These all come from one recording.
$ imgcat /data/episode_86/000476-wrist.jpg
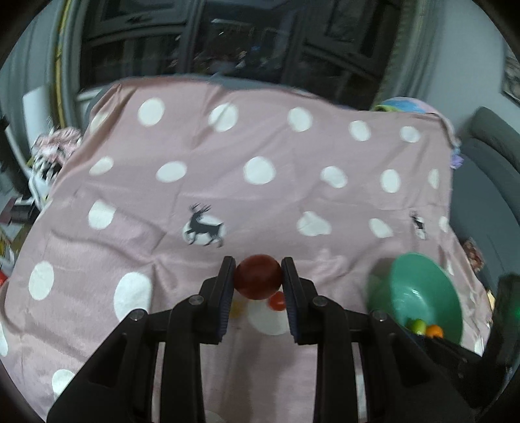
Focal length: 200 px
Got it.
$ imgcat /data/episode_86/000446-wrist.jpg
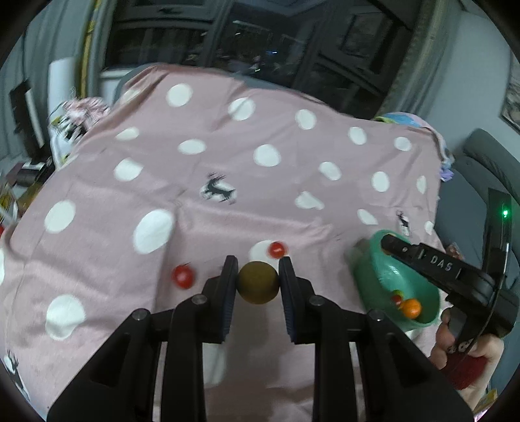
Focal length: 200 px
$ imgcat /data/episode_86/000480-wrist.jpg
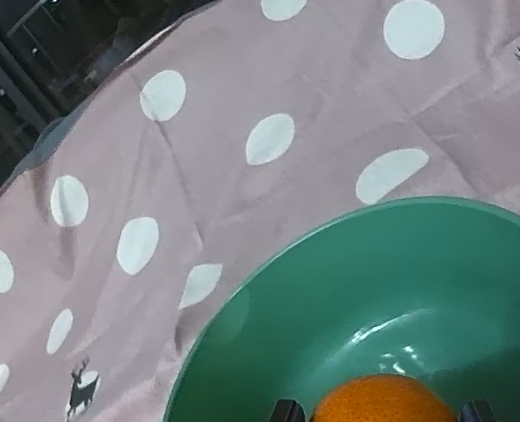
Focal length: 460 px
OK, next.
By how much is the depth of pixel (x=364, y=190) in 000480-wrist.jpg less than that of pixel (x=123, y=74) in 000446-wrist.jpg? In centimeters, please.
29.5 centimetres
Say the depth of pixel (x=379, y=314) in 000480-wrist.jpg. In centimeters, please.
24.9 centimetres
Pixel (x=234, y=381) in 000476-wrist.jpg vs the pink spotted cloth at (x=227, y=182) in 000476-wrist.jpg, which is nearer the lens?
pixel (x=234, y=381) in 000476-wrist.jpg
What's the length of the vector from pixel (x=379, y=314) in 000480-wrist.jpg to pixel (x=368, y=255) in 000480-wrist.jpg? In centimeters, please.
3.7 centimetres
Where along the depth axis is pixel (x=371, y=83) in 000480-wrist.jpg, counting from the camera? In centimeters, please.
46.7 centimetres
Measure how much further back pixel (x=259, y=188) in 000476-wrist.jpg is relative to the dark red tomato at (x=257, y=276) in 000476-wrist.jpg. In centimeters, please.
30.1 centimetres
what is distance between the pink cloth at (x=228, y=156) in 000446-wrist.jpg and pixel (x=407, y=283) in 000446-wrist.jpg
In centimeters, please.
51.0 centimetres
